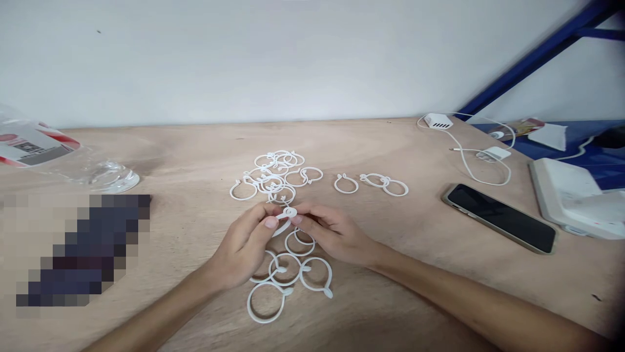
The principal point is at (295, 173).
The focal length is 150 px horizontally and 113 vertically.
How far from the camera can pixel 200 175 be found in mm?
307

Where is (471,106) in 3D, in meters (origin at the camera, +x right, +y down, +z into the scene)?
(0.579, -0.295, 0.498)

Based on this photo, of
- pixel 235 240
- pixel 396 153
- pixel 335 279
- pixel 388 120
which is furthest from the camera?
pixel 388 120

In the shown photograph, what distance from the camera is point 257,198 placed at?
27.2 centimetres

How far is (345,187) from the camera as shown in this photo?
29.4 centimetres

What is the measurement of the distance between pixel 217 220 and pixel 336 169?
25.5 centimetres

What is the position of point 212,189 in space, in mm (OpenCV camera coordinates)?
(-157, 38, 284)

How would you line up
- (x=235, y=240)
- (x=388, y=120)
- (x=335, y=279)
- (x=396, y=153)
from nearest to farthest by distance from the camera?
(x=235, y=240) < (x=335, y=279) < (x=396, y=153) < (x=388, y=120)

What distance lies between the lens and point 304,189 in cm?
28.8

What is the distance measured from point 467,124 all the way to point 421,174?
0.381 metres

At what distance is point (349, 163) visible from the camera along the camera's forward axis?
343 mm

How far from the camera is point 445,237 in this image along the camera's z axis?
23.9 cm

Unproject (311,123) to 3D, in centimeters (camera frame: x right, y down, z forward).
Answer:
(4.8, -20.5, 45.5)

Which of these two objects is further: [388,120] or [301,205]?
[388,120]

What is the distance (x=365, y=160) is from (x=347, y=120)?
0.222m

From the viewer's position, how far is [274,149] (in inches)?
14.42

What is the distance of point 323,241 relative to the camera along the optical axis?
170 mm

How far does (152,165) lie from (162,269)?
262mm

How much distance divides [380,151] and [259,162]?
0.974 feet

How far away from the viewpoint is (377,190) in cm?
29.4

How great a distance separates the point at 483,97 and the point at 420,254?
67.1cm

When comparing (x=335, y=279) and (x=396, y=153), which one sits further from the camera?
(x=396, y=153)
